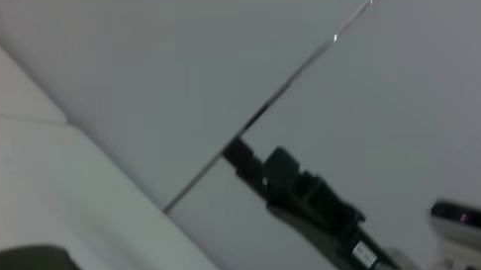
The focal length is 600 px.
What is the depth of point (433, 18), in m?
0.681
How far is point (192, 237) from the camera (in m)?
0.782
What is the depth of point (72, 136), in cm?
77.5
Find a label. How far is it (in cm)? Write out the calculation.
Position in the image: (363, 253)
Opposite edges: (355, 246), (373, 263)
Span in pixels = √((373 - 355)² + (263 - 246)²) = 25 px
True span ≈ 1.8 cm
Depth = focal length · true span / span in pixels = 600 · 1.8 / 25 = 43.2 cm
